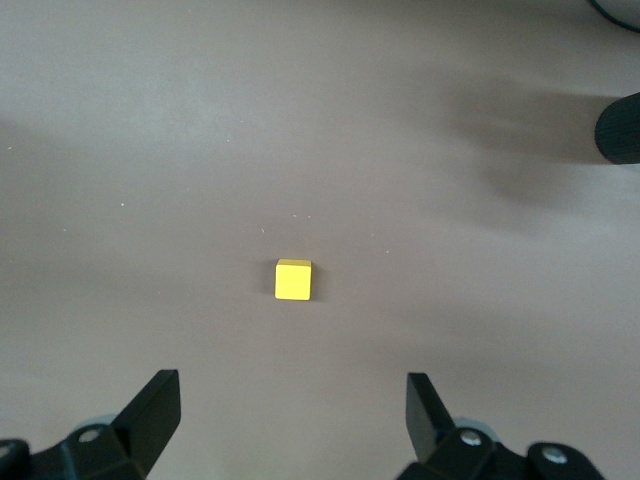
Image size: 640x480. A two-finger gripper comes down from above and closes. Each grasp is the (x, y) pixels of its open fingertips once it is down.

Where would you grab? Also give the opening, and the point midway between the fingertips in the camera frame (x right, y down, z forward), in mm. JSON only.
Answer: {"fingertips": [[272, 277], [317, 277]], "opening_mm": 68, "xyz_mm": [-42, 54, 585]}

